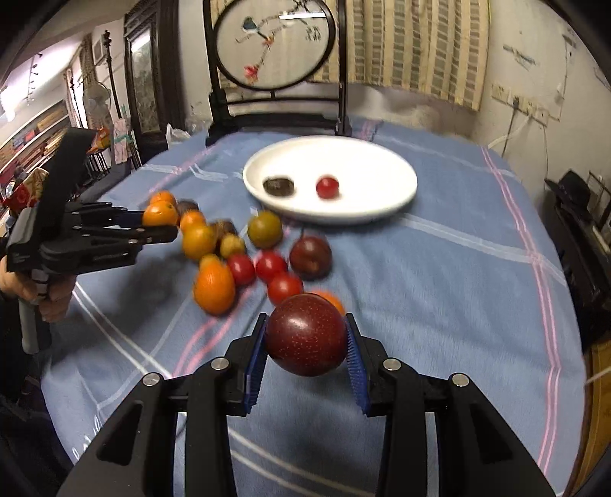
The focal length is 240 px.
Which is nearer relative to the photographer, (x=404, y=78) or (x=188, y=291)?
(x=188, y=291)

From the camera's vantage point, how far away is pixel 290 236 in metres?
0.268

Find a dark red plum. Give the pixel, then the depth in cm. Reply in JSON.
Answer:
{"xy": [306, 333], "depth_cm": 9.2}

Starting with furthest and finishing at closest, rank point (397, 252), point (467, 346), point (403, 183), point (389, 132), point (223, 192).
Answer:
point (389, 132) → point (223, 192) → point (403, 183) → point (397, 252) → point (467, 346)

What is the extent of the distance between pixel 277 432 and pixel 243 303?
0.390 ft

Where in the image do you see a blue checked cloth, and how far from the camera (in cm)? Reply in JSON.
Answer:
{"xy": [458, 268], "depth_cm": 22.5}

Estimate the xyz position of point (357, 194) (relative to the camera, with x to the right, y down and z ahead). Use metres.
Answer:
(0.071, -0.092, 0.318)

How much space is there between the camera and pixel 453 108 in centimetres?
76.0

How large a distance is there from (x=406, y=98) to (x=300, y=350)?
46.76 inches

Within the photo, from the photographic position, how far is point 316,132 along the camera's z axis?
0.529 meters

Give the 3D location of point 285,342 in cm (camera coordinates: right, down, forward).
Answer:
(-0.9, 3.4, 9.4)

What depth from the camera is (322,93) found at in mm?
957

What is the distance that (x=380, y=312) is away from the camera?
0.196 metres

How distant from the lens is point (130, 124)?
1.253 m

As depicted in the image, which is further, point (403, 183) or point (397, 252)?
point (403, 183)

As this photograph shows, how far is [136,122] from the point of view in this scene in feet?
4.193

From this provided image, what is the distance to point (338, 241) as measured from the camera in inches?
10.15

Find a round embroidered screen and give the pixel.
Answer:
(273,42)

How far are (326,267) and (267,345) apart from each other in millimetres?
124

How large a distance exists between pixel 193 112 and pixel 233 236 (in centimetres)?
169.9
